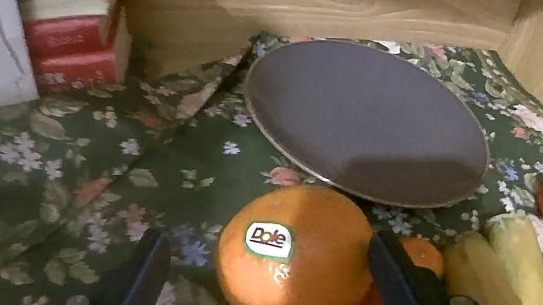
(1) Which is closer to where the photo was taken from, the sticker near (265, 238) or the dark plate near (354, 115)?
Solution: The sticker, it seems.
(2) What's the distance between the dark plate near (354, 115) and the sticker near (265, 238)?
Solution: The distance is about 6.6 inches.
